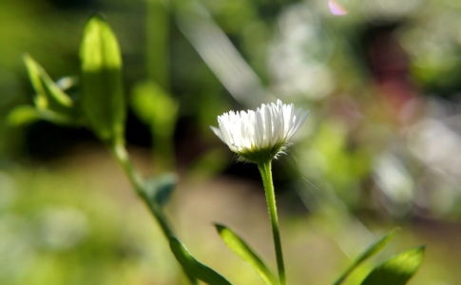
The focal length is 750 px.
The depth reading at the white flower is 12.1 cm.
